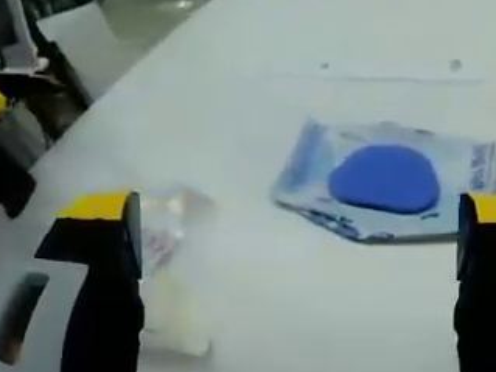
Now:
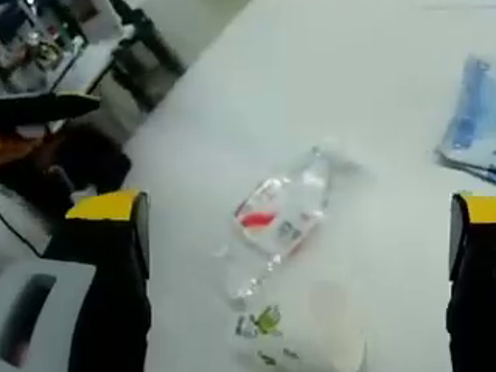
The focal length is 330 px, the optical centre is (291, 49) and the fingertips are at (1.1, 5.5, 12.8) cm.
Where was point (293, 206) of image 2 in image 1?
[160, 225]
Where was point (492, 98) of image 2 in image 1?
[323, 156]
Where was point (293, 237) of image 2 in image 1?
[158, 250]
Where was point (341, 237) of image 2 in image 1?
[193, 253]
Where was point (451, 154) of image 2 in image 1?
[280, 197]
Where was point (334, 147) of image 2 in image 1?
[194, 182]
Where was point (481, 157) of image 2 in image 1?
[305, 202]
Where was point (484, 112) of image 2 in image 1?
[314, 166]
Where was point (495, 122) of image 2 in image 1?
[322, 174]
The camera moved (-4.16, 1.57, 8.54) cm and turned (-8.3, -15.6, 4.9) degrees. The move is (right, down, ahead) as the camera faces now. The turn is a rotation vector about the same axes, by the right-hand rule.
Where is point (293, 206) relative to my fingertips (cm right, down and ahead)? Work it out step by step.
Match in image 1: (160, 225)
Lens distortion: too large to triangulate
Estimated depth ≈ 24.5 cm
Right of the camera ≈ 0.1 cm
Down from the camera ≈ 12.6 cm
From the fingertips = (right, down, depth) − fingertips = (0.1, 12.6, 24.5) − (1.1, 5.5, 12.8) = (-1.0, 7.1, 11.7) cm
Between the fingers? no
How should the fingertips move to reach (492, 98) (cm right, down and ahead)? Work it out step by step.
Match in image 1: (323, 156)
Lens distortion: too large to triangulate
Estimated depth ≈ 24.9 cm
Right of the camera ≈ 17.6 cm
Down from the camera ≈ 4.3 cm
From the fingertips = (right, down, depth) − fingertips = (17.6, 4.3, 24.9) − (1.1, 5.5, 12.8) = (16.5, -1.2, 12.1) cm
Between the fingers? no
